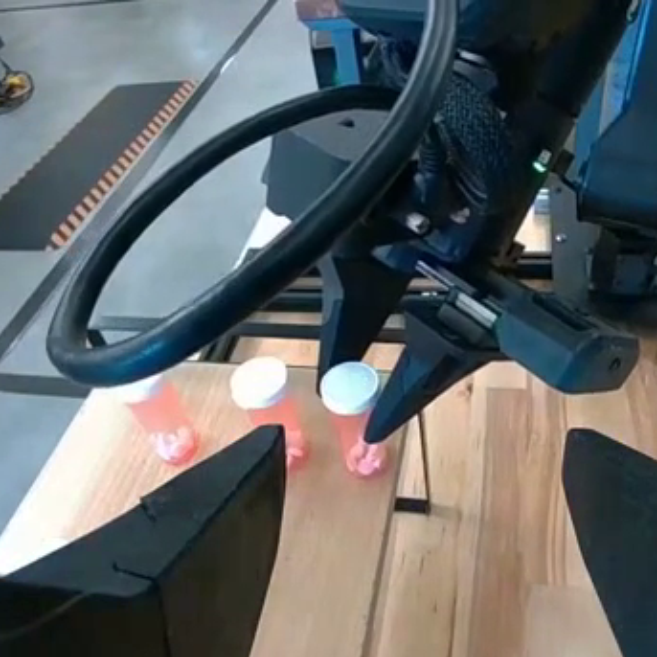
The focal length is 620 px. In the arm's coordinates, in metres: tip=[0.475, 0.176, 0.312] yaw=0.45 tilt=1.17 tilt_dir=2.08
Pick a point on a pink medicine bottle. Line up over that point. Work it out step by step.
Pink medicine bottle: at (150, 395)
Spot straight below the gripper: below the image
Offset right in the image ≈ -0.143 m
Offset up in the image ≈ 0.138 m
Image right, in the arm's axes = (cos(yaw), sin(yaw)) = (cos(0.45), sin(0.45)) = (0.900, 0.435)
Image up, in the arm's axes = (-sin(yaw), cos(yaw)) = (-0.435, 0.900)
Move = offset right × image right + offset up × image up = -0.143 × (0.900, 0.435) + 0.138 × (-0.435, 0.900) = (-0.189, 0.062) m
Goal = tip + move = (0.475, 0.176) + (-0.189, 0.062) = (0.286, 0.238) m
Distance to move = √((-0.189)² + 0.062²) = 0.199 m
Lined up already (within 0.02 m)? 0.199 ≥ 0.02, so no
